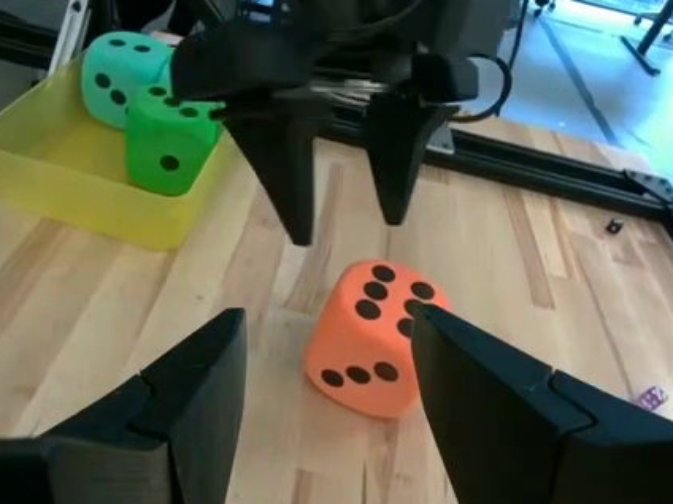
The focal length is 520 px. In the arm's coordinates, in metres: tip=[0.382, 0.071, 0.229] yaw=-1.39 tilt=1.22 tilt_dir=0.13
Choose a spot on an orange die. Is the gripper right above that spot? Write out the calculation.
Orange die: at (359, 360)
Spot straight below the gripper: below the picture
Offset right in the picture ≈ 0.058 m
Offset up in the picture ≈ 0.134 m
Picture right, in the arm's axes = (cos(yaw), sin(yaw)) = (cos(-1.39), sin(-1.39)) = (0.180, -0.984)
Picture up, in the arm's axes = (-sin(yaw), cos(yaw)) = (0.984, 0.180)
Move = offset right × picture right + offset up × picture up = 0.058 × (0.180, -0.984) + 0.134 × (0.984, 0.180) = (0.142, -0.033) m
New position = tip + move = (0.382, 0.071) + (0.142, -0.033) = (0.524, 0.038) m
Length of the move = √(0.142² + (-0.033)²) = 0.146 m
Lined up (within 0.02 m)? 0.146 ≥ 0.02, so no
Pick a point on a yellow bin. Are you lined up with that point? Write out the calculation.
Yellow bin: at (45, 170)
Spot straight below the gripper: below the picture
Offset right in the picture ≈ -0.186 m
Offset up in the picture ≈ 0.282 m
Picture right, in the arm's axes = (cos(yaw), sin(yaw)) = (cos(-1.39), sin(-1.39)) = (0.180, -0.984)
Picture up, in the arm's axes = (-sin(yaw), cos(yaw)) = (0.984, 0.180)
Move = offset right × picture right + offset up × picture up = -0.186 × (0.180, -0.984) + 0.282 × (0.984, 0.180) = (0.244, 0.234) m
New position = tip + move = (0.382, 0.071) + (0.244, 0.234) = (0.626, 0.305) m
Length of the move = √(0.244² + 0.234²) = 0.338 m
Lined up (within 0.02 m)? 0.338 ≥ 0.02, so no
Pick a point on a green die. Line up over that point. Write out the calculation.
Green die: at (172, 138)
Spot straight below the gripper: below the picture
Offset right in the picture ≈ -0.095 m
Offset up in the picture ≈ 0.338 m
Picture right, in the arm's axes = (cos(yaw), sin(yaw)) = (cos(-1.39), sin(-1.39)) = (0.180, -0.984)
Picture up, in the arm's axes = (-sin(yaw), cos(yaw)) = (0.984, 0.180)
Move = offset right × picture right + offset up × picture up = -0.095 × (0.180, -0.984) + 0.338 × (0.984, 0.180) = (0.315, 0.154) m
New position = tip + move = (0.382, 0.071) + (0.315, 0.154) = (0.697, 0.225) m
Length of the move = √(0.315² + 0.154²) = 0.351 m
Already lined up (within 0.02 m)? 0.351 ≥ 0.02, so no
